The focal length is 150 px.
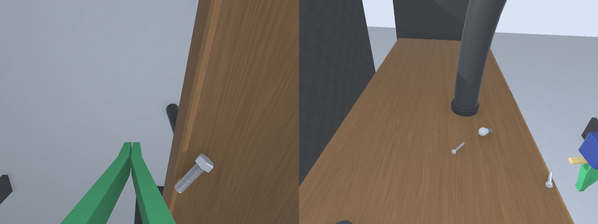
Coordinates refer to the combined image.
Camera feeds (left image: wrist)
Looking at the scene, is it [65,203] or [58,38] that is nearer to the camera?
[58,38]

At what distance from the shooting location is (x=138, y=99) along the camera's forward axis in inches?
40.16

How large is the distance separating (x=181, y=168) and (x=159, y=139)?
40.14 inches

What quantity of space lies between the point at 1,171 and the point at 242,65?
1.74 meters

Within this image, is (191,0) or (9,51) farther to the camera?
(9,51)

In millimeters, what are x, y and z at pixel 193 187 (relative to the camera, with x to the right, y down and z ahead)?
(40, 68, 139)

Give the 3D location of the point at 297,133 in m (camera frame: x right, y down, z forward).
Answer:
(0.116, 0.017, 0.120)

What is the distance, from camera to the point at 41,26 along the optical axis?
85.1 cm

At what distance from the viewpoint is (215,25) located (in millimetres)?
91

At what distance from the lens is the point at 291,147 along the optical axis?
0.12 metres

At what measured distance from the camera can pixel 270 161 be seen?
0.424ft

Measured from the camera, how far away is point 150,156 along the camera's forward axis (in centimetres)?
119.2

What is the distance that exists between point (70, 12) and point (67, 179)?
1.20 metres

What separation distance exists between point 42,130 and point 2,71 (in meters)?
0.43

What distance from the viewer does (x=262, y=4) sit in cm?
8.7

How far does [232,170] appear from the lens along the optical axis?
0.13m

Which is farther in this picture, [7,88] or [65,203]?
[65,203]
